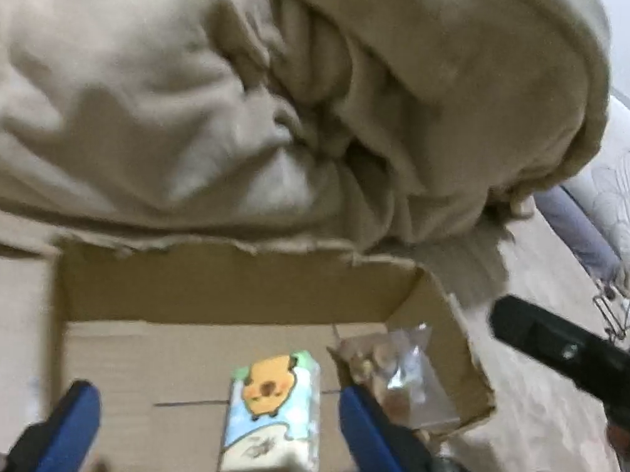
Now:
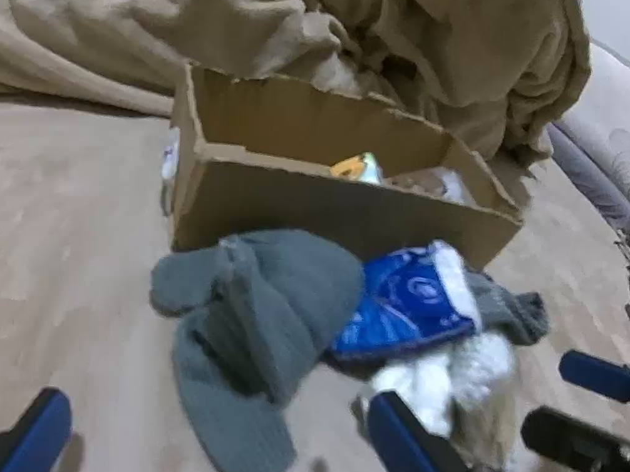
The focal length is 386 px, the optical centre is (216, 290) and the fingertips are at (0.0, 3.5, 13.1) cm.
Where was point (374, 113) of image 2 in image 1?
[324, 264]
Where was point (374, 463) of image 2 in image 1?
out of view
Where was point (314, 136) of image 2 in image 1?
[237, 296]
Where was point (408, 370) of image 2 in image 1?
out of view
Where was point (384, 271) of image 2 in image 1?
out of view
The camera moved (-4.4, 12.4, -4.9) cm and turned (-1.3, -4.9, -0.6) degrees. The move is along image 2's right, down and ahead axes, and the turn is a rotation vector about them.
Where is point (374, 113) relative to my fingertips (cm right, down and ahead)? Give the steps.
In image 1: (324, 264)
Lens distortion: too large to triangulate
Depth by eye ≈ 27.1 cm
Right of the camera ≈ 12.9 cm
Down from the camera ≈ -14.4 cm
From the fingertips = (right, down, depth) − fingertips = (12.9, -14.4, 27.1) − (0.0, 3.5, 13.1) = (12.9, -17.9, 14.0) cm
Would closing now pinch that exact spot? no
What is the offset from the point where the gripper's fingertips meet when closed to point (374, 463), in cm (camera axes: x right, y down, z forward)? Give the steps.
In image 1: out of view, so can't triangulate
Depth by eye ≈ 15.4 cm
Right of the camera ≈ 7.3 cm
Down from the camera ≈ 8.0 cm
From the fingertips = (right, down, depth) − fingertips = (7.3, 8.0, 15.4) − (0.0, 3.5, 13.1) = (7.3, 4.5, 2.3) cm
Would closing now pinch that exact spot? no
